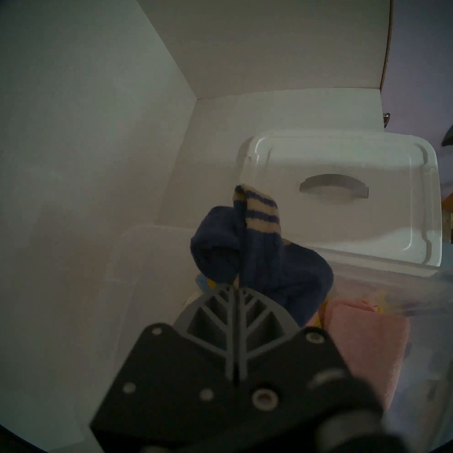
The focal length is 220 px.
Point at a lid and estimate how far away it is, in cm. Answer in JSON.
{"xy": [350, 191], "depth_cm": 40.5}
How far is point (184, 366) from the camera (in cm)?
6.0
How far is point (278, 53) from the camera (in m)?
0.48
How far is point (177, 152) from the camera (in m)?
0.62
